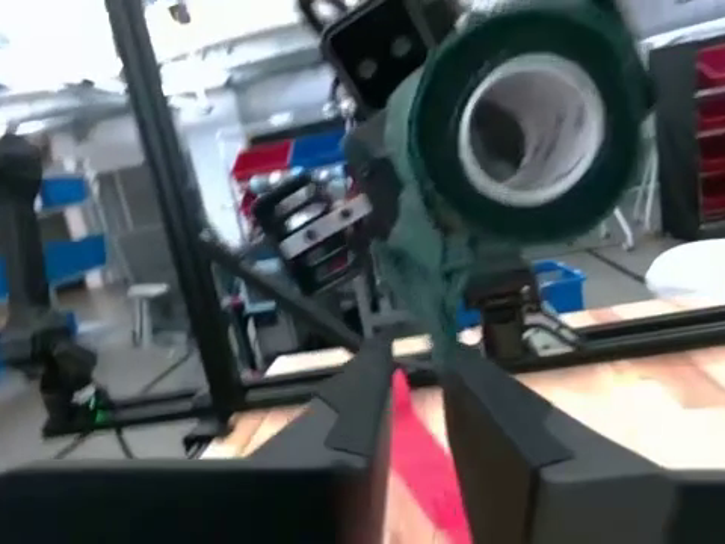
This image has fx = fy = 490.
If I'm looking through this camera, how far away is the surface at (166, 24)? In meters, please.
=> 4.19 m
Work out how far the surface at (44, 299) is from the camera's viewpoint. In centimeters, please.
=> 65 cm
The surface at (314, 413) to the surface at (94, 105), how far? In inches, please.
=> 182 in
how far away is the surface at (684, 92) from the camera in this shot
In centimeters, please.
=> 344 cm
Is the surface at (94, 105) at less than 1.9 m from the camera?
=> no
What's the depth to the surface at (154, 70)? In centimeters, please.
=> 56 cm
